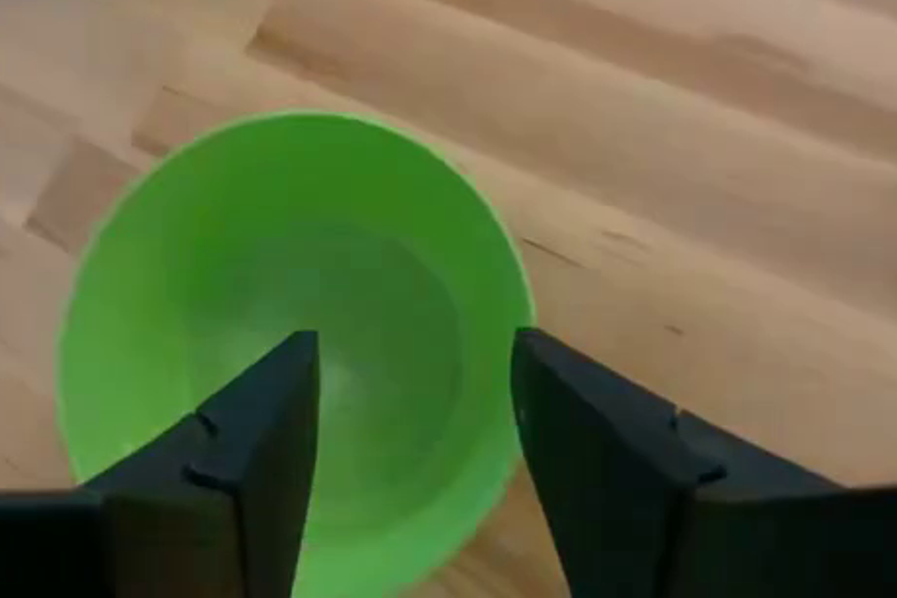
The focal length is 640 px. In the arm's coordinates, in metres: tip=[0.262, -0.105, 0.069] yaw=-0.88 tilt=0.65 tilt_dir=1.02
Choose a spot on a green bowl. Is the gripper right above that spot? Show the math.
Green bowl: pixel (292, 285)
Spot straight below the gripper: (463, 380)
Error right in the image ~ -0.053 m
Error up in the image ~ 0.030 m
Image right, in the arm's axes = (cos(yaw), sin(yaw)) = (cos(-0.88), sin(-0.88)) = (0.637, -0.771)
Image up, in the arm's axes = (-sin(yaw), cos(yaw)) = (0.771, 0.637)
Move = error right * image right + error up * image up = -0.053 * (0.637, -0.771) + 0.030 * (0.771, 0.637) = (-0.011, 0.060) m
Target = tip + move = (0.262, -0.105) + (-0.011, 0.060) = (0.251, -0.045) m
Length of the move = sqrt((-0.011)**2 + 0.060**2) = 0.061 m
Lined up (within 0.02 m)? 0.061 >= 0.02, so no
